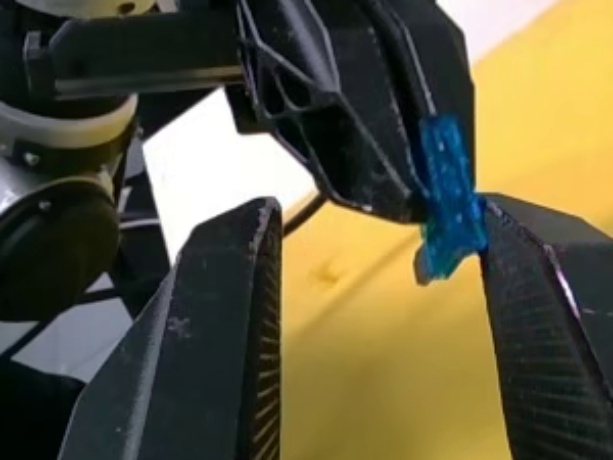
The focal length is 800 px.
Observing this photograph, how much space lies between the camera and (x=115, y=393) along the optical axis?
6.6cm

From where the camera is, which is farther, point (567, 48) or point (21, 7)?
point (567, 48)

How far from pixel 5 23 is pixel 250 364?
235mm

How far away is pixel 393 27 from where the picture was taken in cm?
11.8

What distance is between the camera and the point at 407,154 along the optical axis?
0.102 m

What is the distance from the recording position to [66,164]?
0.995 ft

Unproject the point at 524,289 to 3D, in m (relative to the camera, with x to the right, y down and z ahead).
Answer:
(0.022, 0.006, 0.083)

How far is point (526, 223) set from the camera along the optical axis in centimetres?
8.4

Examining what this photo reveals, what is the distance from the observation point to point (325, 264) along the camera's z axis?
0.423 m

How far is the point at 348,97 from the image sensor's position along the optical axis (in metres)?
0.108

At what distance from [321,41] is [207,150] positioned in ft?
1.551

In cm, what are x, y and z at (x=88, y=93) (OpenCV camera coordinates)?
(-4.3, -2.7, 15.8)

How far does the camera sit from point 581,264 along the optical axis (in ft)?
0.245

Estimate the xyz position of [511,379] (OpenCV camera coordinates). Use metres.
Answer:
(0.022, 0.016, 0.090)

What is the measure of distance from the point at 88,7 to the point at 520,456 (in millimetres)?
217

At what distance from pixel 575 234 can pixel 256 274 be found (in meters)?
0.032

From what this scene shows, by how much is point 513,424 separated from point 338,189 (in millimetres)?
41

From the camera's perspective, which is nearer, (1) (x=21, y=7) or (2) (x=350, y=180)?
(2) (x=350, y=180)

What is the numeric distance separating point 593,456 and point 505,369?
0.088 ft

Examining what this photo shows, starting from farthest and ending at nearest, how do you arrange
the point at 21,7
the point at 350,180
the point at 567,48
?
the point at 567,48 > the point at 21,7 > the point at 350,180

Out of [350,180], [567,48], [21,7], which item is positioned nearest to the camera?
[350,180]

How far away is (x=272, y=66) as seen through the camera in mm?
132

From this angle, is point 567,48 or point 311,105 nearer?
point 311,105
